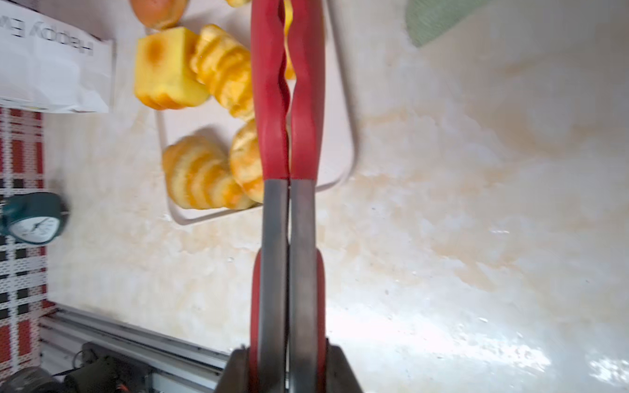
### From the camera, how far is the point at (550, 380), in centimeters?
It's roughly 23.3 centimeters from the lens.

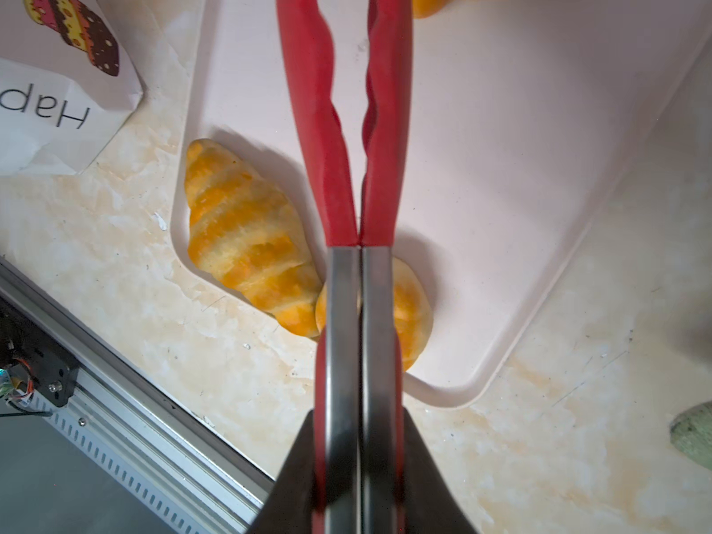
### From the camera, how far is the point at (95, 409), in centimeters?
It's roughly 34.7 centimeters from the lens.

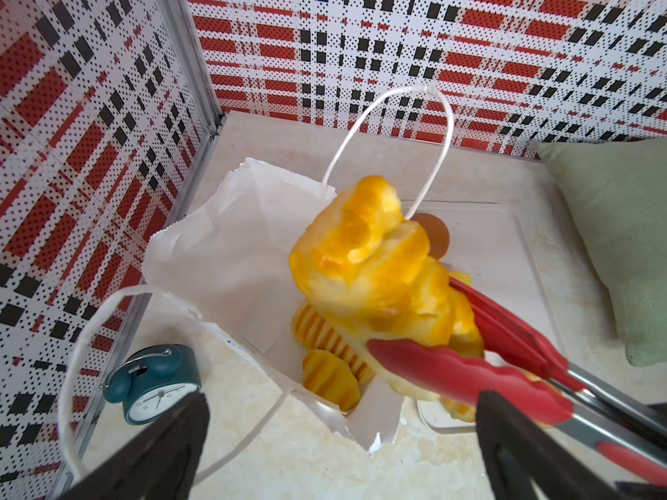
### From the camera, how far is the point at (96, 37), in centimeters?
It's roughly 36.6 centimeters from the lens.

